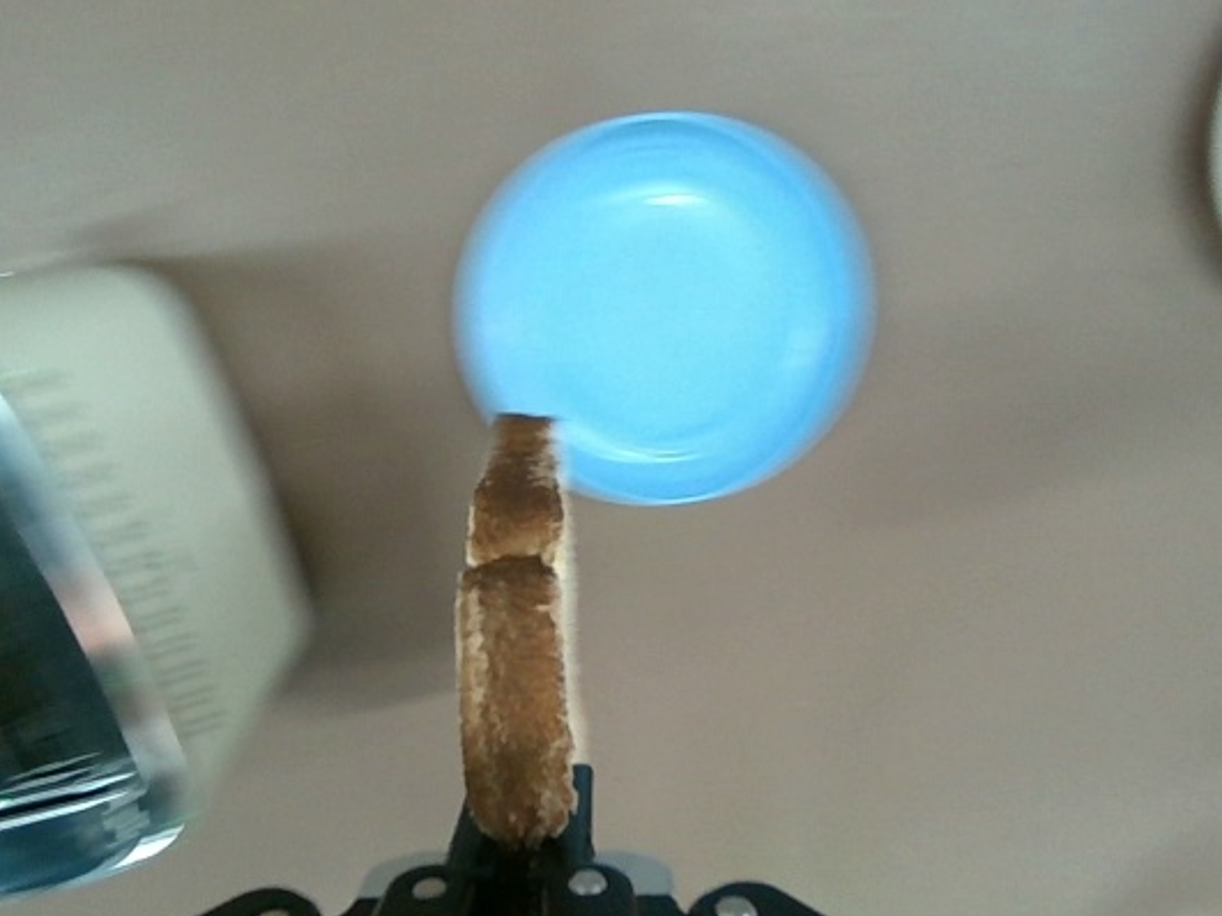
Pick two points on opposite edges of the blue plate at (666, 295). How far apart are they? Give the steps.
Physical size ≈ 20.0 cm
Edge pixels: (663, 113), (663, 502)
Size in the image = 502 - 113 = 389 px
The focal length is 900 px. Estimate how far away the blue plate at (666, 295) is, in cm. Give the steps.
Distance from the camera = focal length × physical size / size in the image = 900 × 20.0 / 389 = 46.3 cm
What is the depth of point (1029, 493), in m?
0.508
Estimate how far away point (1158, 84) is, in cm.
43.9
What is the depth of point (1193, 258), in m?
0.465
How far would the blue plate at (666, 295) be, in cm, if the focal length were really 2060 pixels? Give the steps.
Distance from the camera = focal length × physical size / size in the image = 2060 × 20.0 / 389 = 105.9 cm
